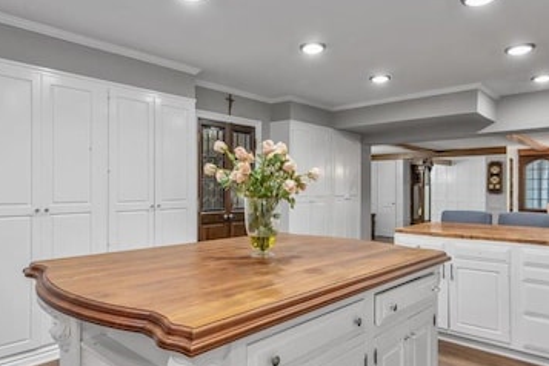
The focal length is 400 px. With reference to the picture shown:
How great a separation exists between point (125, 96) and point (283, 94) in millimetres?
2193

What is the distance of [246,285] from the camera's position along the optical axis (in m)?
1.36

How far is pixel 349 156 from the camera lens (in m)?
6.13

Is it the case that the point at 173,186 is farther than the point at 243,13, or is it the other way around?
the point at 173,186

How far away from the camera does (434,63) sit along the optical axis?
12.4ft

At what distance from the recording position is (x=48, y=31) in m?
2.95

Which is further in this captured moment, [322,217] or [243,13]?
[322,217]

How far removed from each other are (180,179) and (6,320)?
1.78 meters

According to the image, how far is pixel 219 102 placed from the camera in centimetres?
471

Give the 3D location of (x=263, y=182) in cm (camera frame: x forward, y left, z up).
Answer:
(185, 5, 0)

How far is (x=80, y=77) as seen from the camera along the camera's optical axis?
3.12 m

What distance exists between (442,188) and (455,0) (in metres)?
9.42

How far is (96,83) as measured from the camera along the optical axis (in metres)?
3.21

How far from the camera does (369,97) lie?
516 centimetres

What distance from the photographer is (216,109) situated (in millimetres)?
4673

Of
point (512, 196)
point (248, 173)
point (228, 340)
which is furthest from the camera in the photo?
point (512, 196)

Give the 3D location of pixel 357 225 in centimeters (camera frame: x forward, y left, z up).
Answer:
(626, -127, -66)

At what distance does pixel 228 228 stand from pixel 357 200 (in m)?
2.45

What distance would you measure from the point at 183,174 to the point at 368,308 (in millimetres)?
2649

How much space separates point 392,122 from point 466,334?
278 cm

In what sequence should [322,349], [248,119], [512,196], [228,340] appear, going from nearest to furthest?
[228,340] → [322,349] → [248,119] → [512,196]

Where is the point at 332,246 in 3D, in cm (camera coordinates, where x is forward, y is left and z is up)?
(228, -33, -36)

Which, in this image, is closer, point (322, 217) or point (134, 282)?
point (134, 282)
